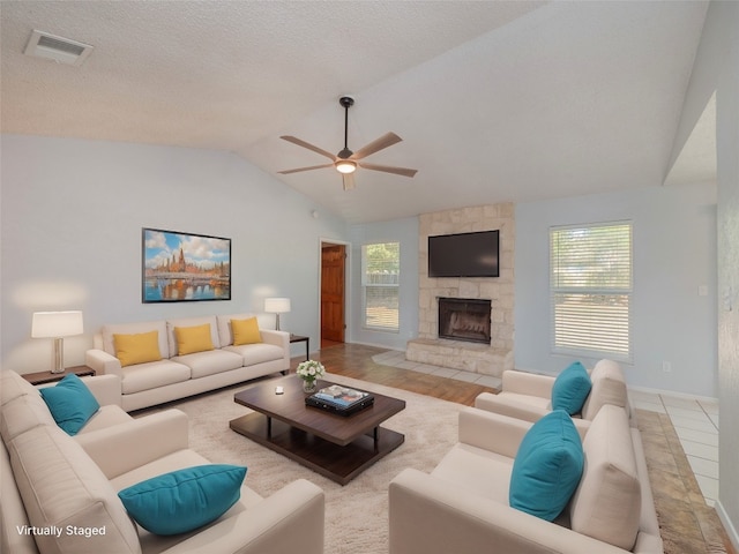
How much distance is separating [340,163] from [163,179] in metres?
2.67

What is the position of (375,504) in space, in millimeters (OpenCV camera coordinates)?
(39, 1408, 2096)

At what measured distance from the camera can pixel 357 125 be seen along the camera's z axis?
3951 millimetres

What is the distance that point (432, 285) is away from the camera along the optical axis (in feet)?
19.7

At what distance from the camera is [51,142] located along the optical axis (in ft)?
11.6

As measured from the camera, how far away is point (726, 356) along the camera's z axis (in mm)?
1938

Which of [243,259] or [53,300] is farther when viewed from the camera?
[243,259]

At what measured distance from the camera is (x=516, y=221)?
5.15 m

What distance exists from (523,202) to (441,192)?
122cm

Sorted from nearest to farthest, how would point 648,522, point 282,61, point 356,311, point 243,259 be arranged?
point 648,522, point 282,61, point 243,259, point 356,311

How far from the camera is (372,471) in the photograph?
2.46 meters

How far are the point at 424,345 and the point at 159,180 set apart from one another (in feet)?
14.6

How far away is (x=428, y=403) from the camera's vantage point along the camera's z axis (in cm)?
374

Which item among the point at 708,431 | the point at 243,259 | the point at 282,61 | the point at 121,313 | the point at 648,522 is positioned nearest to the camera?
the point at 648,522

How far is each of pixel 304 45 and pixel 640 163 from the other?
3755 mm

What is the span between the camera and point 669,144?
345 cm

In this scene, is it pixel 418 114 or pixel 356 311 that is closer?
pixel 418 114

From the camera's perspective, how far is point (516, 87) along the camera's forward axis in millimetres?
3061

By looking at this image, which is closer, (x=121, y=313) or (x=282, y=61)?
(x=282, y=61)

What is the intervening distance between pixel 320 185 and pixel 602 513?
17.6ft

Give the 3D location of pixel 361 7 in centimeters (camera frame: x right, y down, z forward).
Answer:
(-5, -165, 207)

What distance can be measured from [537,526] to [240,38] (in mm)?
2989

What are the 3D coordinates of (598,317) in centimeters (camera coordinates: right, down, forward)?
(307, 55, 454)
